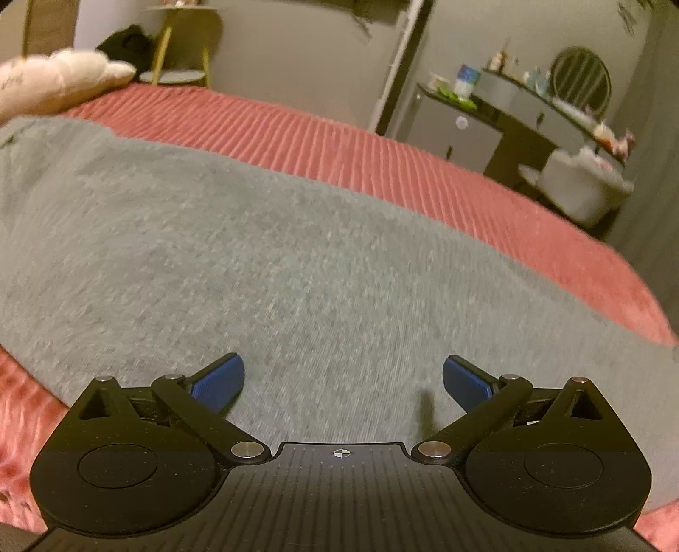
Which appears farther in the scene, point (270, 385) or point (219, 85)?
point (219, 85)

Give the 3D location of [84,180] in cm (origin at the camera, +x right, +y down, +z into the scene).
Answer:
(-20.9, -8.2, 18.0)

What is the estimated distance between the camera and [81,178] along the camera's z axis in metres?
0.180

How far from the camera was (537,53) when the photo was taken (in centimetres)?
107.3

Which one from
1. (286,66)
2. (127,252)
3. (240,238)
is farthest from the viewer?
(286,66)

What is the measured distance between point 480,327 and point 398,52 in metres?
1.415

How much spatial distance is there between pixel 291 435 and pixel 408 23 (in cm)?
153.8

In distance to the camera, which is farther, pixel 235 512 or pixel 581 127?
pixel 581 127

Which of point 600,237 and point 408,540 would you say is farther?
point 600,237

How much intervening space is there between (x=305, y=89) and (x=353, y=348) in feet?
5.817

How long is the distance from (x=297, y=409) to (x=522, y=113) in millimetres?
1469

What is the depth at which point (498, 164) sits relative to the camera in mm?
1294

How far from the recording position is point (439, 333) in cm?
18.6

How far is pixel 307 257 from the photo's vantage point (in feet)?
0.663

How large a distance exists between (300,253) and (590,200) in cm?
138.7

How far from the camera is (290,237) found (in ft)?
0.688

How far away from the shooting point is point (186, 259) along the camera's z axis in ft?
0.560

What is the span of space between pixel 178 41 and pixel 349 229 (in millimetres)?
2003

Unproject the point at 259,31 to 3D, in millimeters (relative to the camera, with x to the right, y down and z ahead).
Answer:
(-467, -1385, 1285)

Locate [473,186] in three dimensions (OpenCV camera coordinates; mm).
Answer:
(221, -164, 491)

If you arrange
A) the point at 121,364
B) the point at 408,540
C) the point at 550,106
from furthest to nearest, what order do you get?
the point at 550,106
the point at 121,364
the point at 408,540

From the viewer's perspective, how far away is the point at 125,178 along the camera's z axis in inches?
7.93

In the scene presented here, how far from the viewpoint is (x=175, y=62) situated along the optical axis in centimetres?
135.9
